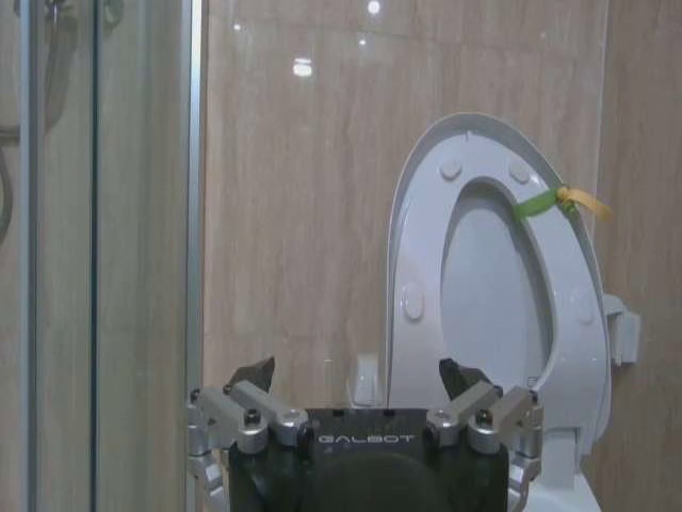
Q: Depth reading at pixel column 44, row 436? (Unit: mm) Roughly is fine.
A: roughly 396 millimetres
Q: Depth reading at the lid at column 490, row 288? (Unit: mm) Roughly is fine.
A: roughly 650 millimetres
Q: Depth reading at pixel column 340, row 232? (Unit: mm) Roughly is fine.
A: roughly 879 millimetres
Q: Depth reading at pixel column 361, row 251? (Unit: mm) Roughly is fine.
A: roughly 887 millimetres
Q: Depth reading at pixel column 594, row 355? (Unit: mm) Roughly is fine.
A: roughly 575 millimetres
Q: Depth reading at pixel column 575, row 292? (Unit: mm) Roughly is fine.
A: roughly 594 millimetres
